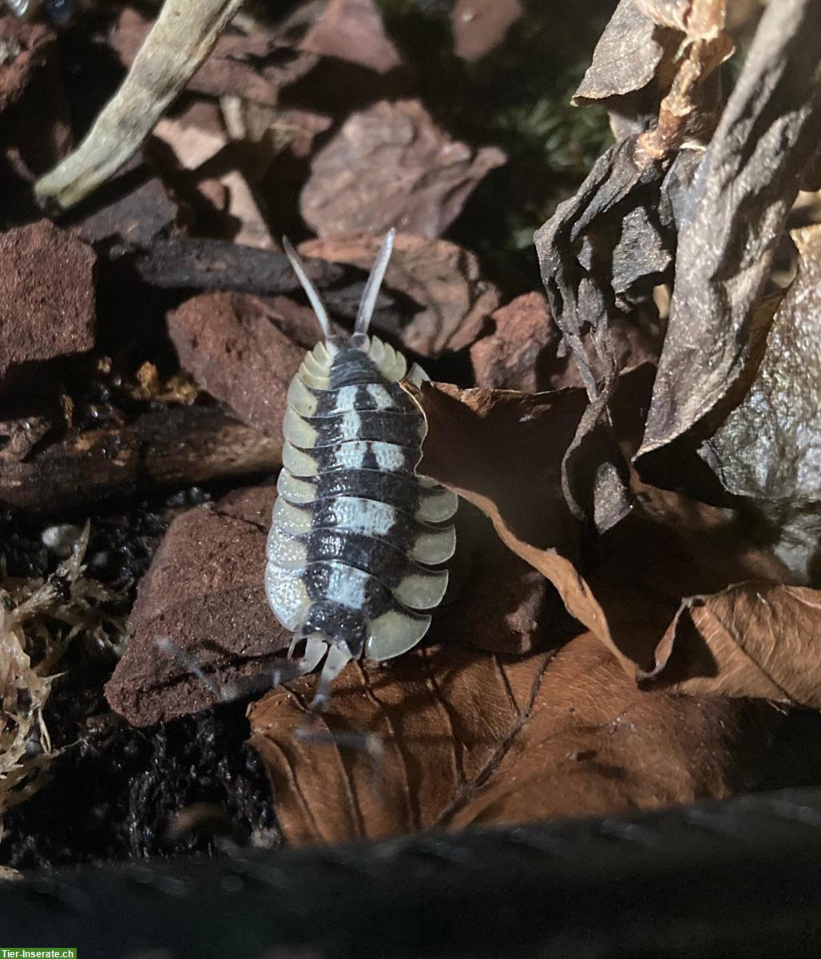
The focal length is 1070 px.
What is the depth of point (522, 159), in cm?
8.0
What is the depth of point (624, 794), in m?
0.054
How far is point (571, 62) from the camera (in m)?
0.078
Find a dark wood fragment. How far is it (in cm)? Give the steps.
Position in the image: (224, 267)
Endpoints: (134, 260), (341, 274)
Apparent size = sqrt((341 - 134)^2 + (274 - 260)^2) = 207 px
Physical size ≈ 1.5 cm
Distance = focal length * physical size / apparent size = 1070 * 1.5 / 207 = 7.8 cm
